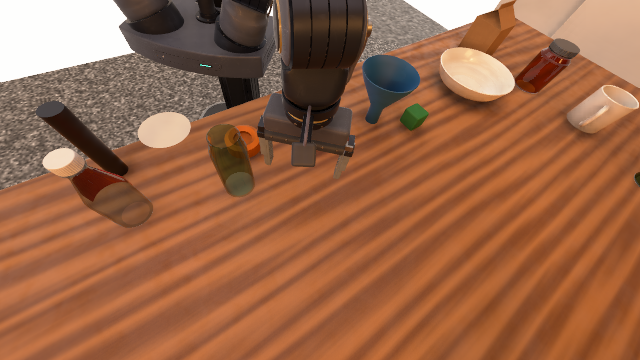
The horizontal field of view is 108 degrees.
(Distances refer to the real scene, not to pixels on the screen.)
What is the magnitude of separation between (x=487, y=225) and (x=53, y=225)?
2.520 ft

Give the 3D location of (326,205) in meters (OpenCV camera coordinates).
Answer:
(0.012, 0.049, 0.454)

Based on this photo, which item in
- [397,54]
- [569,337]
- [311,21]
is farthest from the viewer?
[397,54]

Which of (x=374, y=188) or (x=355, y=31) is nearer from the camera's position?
(x=355, y=31)

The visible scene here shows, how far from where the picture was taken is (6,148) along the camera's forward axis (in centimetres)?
138.0

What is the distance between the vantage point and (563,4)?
1160mm

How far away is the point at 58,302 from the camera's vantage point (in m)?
0.33

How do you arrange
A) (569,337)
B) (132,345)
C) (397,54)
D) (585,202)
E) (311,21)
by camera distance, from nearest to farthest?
1. (311,21)
2. (132,345)
3. (569,337)
4. (585,202)
5. (397,54)

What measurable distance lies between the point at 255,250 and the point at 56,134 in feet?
6.25

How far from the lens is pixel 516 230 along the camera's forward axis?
1.565 feet

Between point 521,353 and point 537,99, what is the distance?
0.71 meters

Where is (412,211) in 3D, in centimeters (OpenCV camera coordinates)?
(18.4, 6.3, 47.0)

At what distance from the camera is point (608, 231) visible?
0.50 metres

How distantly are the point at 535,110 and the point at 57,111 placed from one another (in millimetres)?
1050

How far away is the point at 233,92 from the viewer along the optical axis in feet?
3.98

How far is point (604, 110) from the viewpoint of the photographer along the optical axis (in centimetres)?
59.0

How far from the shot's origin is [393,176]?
1.665ft

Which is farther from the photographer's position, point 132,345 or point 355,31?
point 132,345

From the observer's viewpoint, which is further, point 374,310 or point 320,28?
point 374,310

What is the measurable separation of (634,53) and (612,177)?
946mm

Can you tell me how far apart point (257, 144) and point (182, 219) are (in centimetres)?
19.1

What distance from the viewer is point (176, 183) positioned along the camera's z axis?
439 mm

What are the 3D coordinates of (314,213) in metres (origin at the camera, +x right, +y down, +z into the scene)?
(-0.010, 0.063, 0.442)
